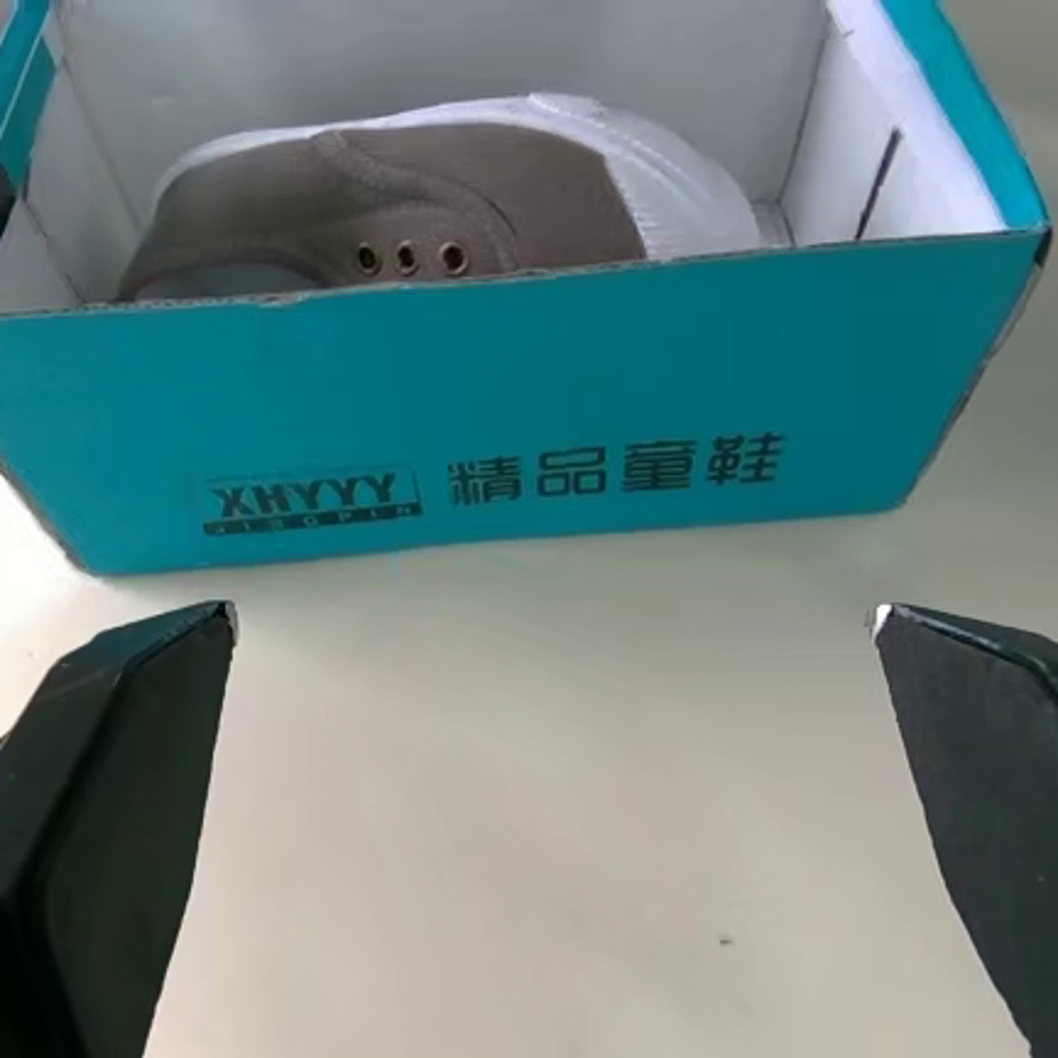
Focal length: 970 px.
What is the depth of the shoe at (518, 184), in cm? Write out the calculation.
True size ≈ 14.4 cm
Edge pixels: (153, 220), (718, 165)
Size in the image = √((718 − 153)² + (220 − 165)²) = 568 px
Distance = focal length × true size ÷ size in the image = 970 × 14.4 ÷ 568 = 24.6 cm
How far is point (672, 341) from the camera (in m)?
0.180
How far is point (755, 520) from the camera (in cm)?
23.7
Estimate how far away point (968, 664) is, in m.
0.086
